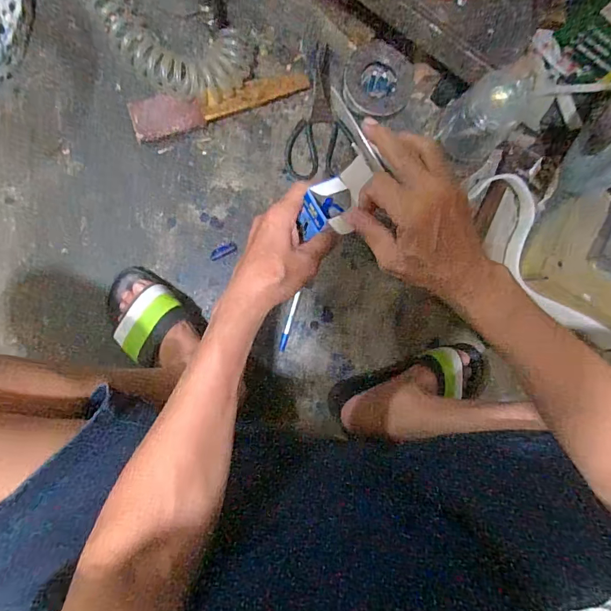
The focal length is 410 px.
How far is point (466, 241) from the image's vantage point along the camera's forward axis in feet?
1.055

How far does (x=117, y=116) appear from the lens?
1.990ft

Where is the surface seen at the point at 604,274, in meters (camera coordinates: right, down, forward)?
(0.443, -0.046, 0.613)

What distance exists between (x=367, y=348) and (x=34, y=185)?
21.92 inches

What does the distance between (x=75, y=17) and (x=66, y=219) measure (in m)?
0.294

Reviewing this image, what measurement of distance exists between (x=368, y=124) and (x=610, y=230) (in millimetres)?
479

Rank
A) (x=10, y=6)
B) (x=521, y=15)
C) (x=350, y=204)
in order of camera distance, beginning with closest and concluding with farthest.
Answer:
(x=350, y=204) → (x=521, y=15) → (x=10, y=6)

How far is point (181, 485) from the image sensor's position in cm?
29.4

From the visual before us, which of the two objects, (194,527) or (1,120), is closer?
(194,527)

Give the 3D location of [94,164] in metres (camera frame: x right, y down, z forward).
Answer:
(-0.311, -0.208, 0.612)

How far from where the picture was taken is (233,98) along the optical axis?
0.620 m

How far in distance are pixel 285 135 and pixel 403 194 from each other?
1.285ft

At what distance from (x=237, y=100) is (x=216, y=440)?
513 mm

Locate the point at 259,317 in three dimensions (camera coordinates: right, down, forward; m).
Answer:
(-0.039, 0.010, 0.349)

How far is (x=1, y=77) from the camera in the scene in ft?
1.931

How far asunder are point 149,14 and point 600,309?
2.643 feet

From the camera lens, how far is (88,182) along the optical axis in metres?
0.612

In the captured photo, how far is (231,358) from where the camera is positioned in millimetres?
333

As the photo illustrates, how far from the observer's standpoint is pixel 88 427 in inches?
12.58

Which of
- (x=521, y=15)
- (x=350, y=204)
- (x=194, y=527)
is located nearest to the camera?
(x=194, y=527)

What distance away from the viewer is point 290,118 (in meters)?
0.649

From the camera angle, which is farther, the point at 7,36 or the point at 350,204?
the point at 7,36

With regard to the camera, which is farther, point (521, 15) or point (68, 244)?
point (68, 244)
